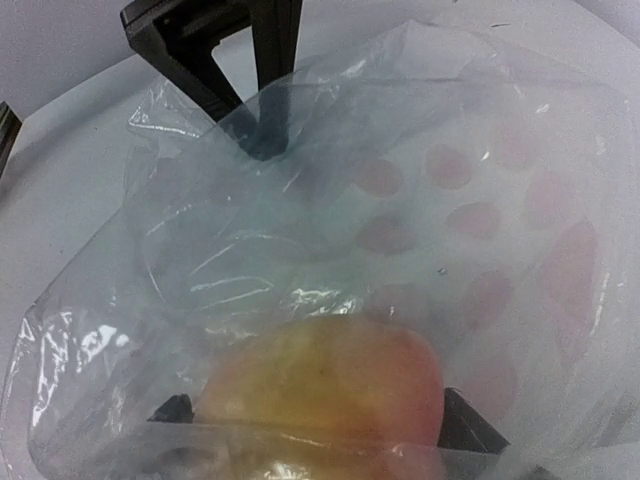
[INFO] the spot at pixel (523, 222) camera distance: 14.8 centimetres
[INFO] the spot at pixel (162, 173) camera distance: 20.2 centimetres
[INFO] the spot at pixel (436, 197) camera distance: 16.3 centimetres
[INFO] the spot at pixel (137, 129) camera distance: 23.6 centimetres
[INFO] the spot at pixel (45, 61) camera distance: 27.8 centimetres
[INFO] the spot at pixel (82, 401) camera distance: 14.0 centimetres
